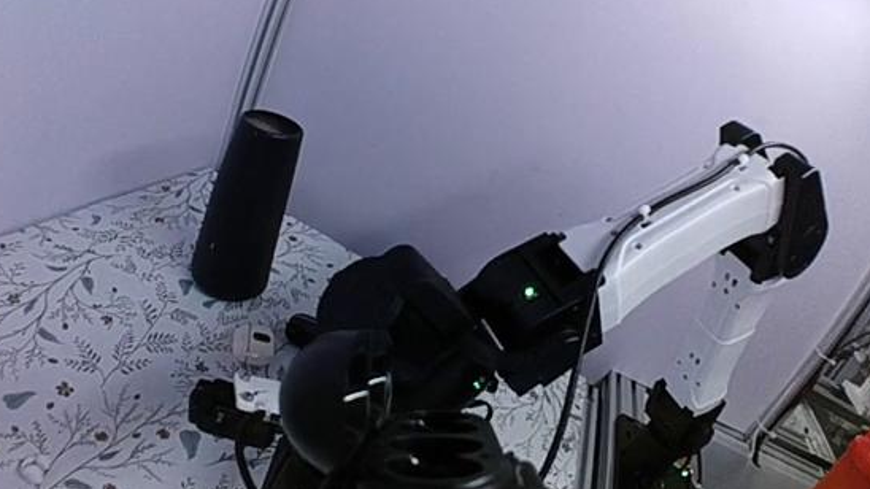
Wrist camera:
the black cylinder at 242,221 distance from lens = 560 millimetres
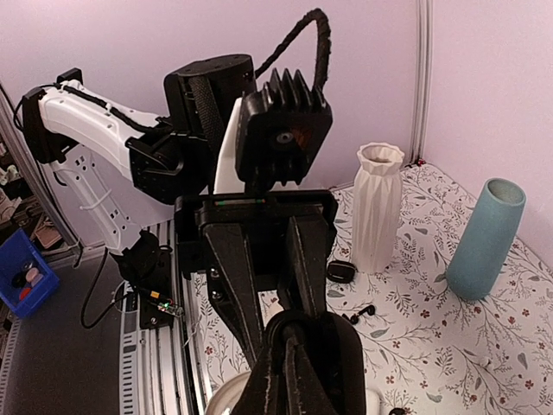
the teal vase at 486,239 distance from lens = 366 millimetres
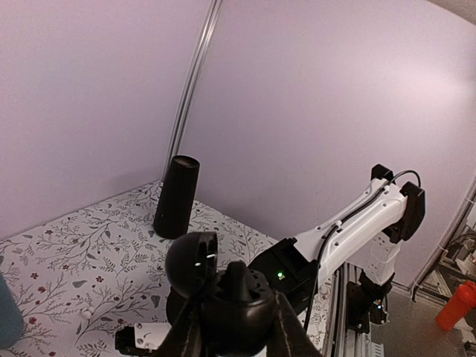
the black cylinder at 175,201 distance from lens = 609 millimetres
